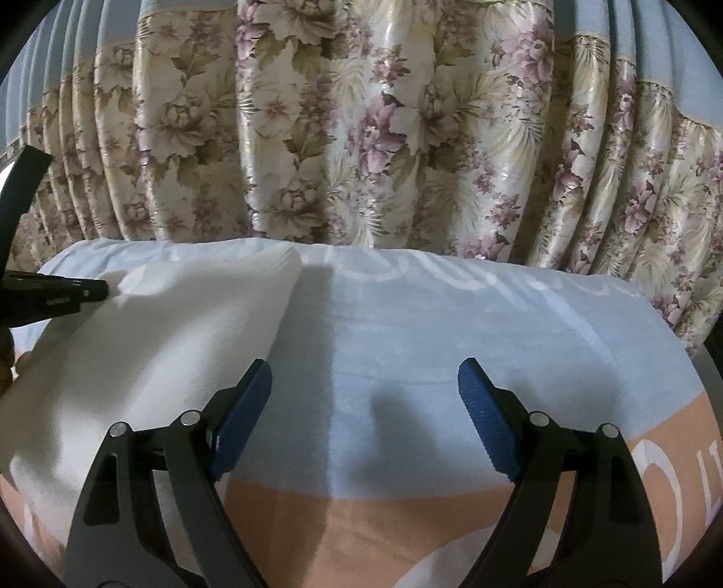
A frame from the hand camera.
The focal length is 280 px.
Which sits further from the lens, pixel 180,236 or the curtain near 362,136? Answer in a sentence. Depth comparison of the curtain near 362,136 and pixel 180,236: the farther is pixel 180,236.
depth from camera for pixel 345,300
Use mm. Answer in a sentence. Measured from the camera, pixel 345,300 is 230 millimeters away.
At what distance from the camera does pixel 281,476 appear? Use mm. Answer in a sentence. The depth of pixel 281,476 is 119 millimeters.
